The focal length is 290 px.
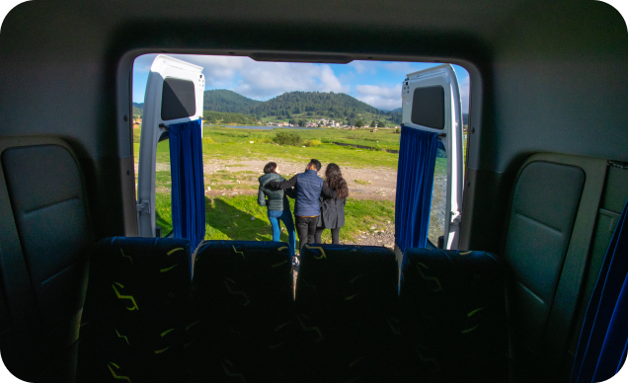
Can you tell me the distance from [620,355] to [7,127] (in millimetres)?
2801

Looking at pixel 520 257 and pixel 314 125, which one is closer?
pixel 520 257

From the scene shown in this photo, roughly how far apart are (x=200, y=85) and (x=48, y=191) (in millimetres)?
2364

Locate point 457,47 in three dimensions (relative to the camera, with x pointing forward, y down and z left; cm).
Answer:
(189, -94, -94)

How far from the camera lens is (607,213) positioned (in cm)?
126

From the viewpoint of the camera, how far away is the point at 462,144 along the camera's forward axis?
2371 millimetres

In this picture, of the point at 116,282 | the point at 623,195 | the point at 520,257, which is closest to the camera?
the point at 623,195

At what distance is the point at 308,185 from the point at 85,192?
2401mm

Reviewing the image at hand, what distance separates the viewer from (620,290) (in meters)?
1.03

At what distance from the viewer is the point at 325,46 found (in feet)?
6.08

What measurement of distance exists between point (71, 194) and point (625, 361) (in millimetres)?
2780

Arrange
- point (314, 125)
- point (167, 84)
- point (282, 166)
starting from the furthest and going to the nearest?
1. point (314, 125)
2. point (282, 166)
3. point (167, 84)

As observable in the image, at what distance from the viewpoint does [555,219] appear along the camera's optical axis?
1.53 meters

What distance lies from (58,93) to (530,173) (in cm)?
286

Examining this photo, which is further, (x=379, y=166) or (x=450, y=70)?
(x=379, y=166)

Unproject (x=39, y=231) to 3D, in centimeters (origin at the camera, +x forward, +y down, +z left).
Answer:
(160, 22, 152)

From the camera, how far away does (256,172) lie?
14.5 metres

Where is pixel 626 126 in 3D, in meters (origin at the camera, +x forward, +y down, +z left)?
(1.19, -0.27, -1.29)

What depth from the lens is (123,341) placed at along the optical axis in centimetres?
151

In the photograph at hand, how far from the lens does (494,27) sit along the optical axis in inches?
68.7

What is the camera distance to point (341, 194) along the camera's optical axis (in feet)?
13.4

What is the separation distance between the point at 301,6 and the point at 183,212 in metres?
2.90

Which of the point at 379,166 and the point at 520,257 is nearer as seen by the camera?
the point at 520,257
